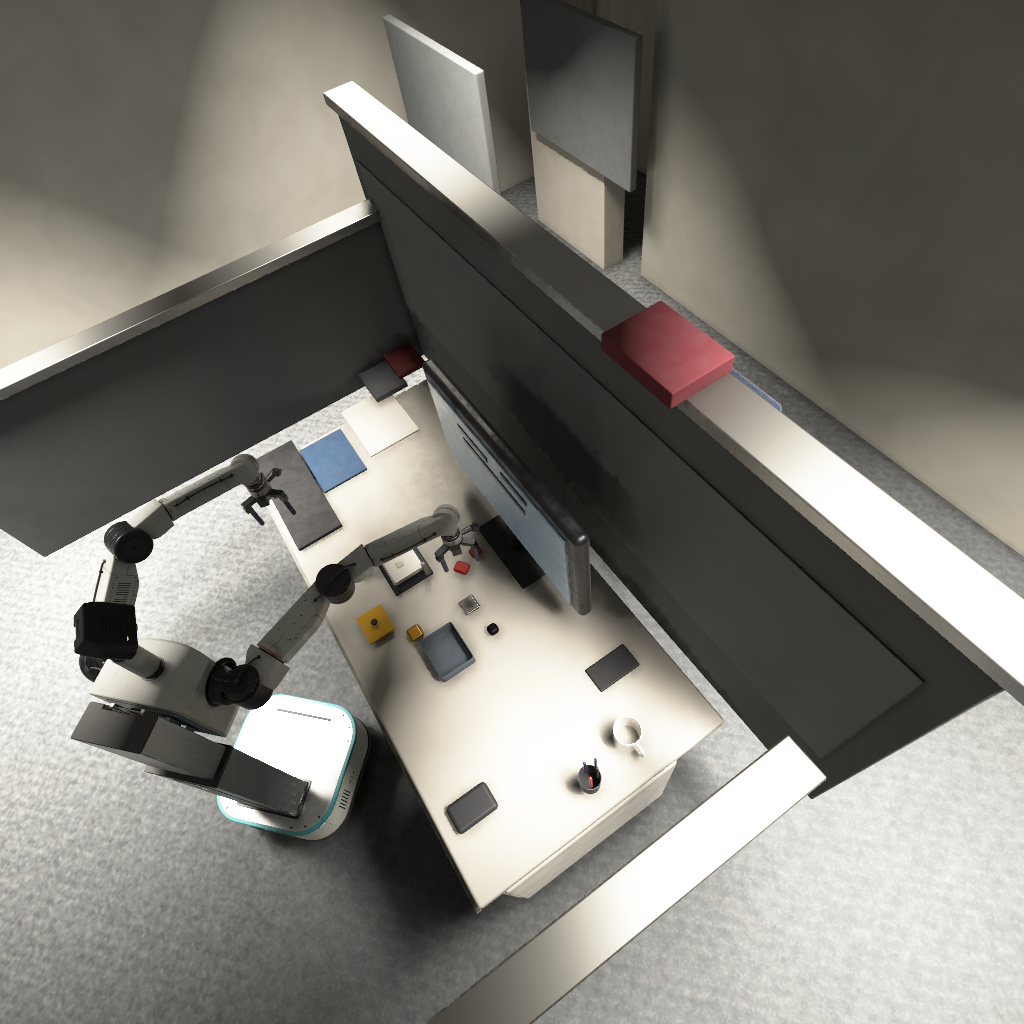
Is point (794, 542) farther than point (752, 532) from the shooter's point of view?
No

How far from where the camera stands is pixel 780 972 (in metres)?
2.166

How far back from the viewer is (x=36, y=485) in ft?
7.893

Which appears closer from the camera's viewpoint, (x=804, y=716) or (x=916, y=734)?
(x=916, y=734)

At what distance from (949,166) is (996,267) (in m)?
0.404

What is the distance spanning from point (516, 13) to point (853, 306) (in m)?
3.038

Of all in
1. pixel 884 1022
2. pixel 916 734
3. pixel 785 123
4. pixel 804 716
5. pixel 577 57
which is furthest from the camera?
pixel 577 57

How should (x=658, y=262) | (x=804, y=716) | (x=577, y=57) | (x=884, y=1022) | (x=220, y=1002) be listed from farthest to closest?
(x=658, y=262)
(x=577, y=57)
(x=220, y=1002)
(x=884, y=1022)
(x=804, y=716)

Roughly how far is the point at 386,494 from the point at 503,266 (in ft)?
3.792

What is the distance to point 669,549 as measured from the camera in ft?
5.649

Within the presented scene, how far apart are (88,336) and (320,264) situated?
845 millimetres

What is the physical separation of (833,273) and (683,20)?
4.430ft

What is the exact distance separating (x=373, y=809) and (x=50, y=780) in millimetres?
1528

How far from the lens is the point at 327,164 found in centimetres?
411.4

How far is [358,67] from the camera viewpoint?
3.832 metres

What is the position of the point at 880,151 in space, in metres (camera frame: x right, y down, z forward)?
(1.432, -1.400, 2.443)

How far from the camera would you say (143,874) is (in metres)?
2.580

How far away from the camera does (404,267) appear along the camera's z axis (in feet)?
8.177

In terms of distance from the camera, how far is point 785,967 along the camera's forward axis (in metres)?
2.172

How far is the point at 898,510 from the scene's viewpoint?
1.050 m

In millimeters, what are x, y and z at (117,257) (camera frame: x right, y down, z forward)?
(-2391, -1543, 3812)

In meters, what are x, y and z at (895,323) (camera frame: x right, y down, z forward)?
(1.695, -0.833, 2.780)

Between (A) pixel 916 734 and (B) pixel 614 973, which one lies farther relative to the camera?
(B) pixel 614 973
